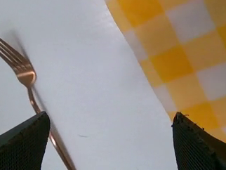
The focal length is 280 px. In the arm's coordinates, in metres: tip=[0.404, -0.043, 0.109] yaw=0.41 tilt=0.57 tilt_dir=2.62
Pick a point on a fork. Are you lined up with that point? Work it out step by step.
Fork: pixel (25, 74)
Going straight down, the gripper lands at: (155, 60)
Gap right in the image: about -0.139 m
Gap up in the image: about -0.034 m
Image right, in the arm's axes = (cos(yaw), sin(yaw)) = (cos(0.41), sin(0.41)) = (0.917, 0.399)
Image up, in the arm's axes = (-sin(yaw), cos(yaw)) = (-0.399, 0.917)
Move = gap right * image right + gap up * image up = -0.139 * (0.917, 0.399) + (-0.034) * (-0.399, 0.917) = (-0.114, -0.087) m
New position = tip + move = (0.404, -0.043) + (-0.114, -0.087) = (0.290, -0.130) m
Length of the move = sqrt((-0.114)^2 + (-0.087)^2) = 0.143 m
Lined up (within 0.02 m)? 0.143 >= 0.02, so no
